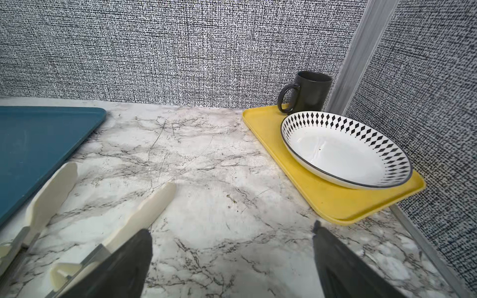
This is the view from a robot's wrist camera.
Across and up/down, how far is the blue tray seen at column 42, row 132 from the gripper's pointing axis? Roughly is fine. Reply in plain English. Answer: The alignment correction needed for the blue tray seen at column 42, row 132 in the tool frame is 36 cm to the left and 3 cm down.
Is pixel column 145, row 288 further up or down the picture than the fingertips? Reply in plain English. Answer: In the picture, pixel column 145, row 288 appears further down.
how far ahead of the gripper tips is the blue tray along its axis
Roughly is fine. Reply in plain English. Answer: The approach-axis offset between the TCP and the blue tray is 22 cm.
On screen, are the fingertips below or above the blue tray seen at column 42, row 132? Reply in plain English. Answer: The fingertips appear below the blue tray seen at column 42, row 132 in the camera image.
